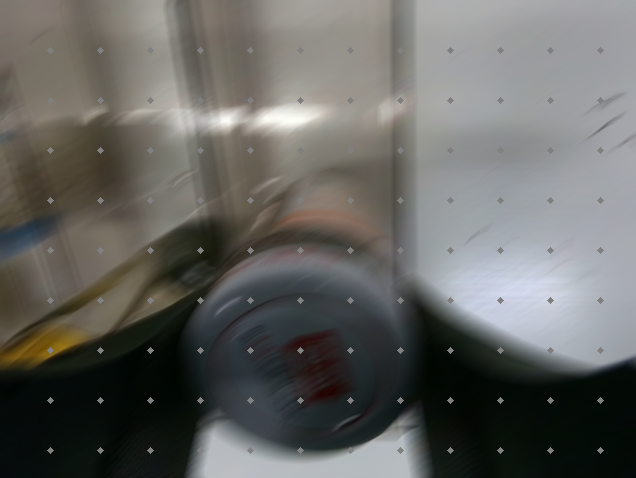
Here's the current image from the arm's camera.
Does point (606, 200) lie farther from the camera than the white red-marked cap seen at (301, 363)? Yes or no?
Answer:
yes
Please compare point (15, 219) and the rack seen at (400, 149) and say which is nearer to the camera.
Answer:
point (15, 219)
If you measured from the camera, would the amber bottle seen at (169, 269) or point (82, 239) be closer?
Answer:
amber bottle seen at (169, 269)
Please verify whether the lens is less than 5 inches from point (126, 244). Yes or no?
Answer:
no
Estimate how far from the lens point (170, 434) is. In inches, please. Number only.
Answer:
3.7
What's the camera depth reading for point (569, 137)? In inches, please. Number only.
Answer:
7.7
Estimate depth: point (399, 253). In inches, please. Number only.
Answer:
8.8
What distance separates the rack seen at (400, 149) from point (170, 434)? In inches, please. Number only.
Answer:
6.5
